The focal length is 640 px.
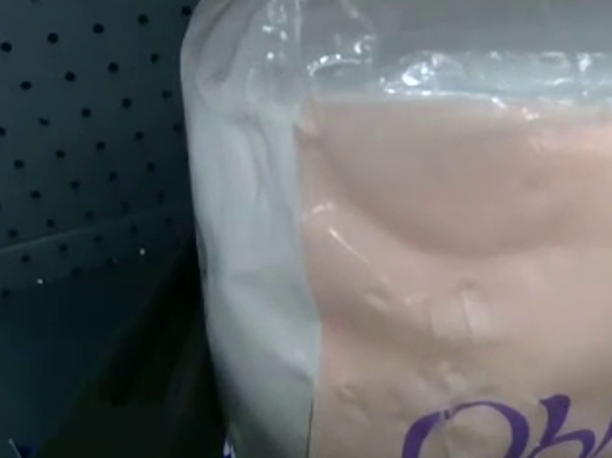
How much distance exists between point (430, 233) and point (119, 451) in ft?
0.15

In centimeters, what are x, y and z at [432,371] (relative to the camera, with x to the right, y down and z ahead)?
(1.5, 1.7, 7.6)

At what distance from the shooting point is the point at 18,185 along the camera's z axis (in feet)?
1.47

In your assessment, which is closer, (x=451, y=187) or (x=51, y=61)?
(x=451, y=187)

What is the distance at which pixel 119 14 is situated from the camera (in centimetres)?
39.1

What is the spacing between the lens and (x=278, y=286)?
0.254 ft

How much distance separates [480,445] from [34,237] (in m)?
0.45

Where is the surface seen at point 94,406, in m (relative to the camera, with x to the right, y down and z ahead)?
(-0.027, 0.023, 0.087)

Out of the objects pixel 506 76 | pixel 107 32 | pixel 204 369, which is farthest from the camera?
pixel 107 32

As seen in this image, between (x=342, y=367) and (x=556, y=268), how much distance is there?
0.092 ft

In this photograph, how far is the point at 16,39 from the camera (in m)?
0.39

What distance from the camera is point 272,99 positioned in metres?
0.07

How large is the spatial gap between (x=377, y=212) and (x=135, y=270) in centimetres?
44.9

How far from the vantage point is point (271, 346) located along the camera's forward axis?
0.269 feet

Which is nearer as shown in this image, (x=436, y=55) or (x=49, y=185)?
(x=436, y=55)

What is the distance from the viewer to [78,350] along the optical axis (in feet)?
1.48

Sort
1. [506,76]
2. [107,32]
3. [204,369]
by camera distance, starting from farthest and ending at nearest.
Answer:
[107,32]
[204,369]
[506,76]

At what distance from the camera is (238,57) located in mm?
73

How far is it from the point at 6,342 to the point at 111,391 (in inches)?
16.37

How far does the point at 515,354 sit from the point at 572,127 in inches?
1.09

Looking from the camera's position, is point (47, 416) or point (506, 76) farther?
point (47, 416)

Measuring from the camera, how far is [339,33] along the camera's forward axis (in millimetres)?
70

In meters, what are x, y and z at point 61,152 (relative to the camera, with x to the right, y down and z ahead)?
(-0.155, -0.050, 0.440)
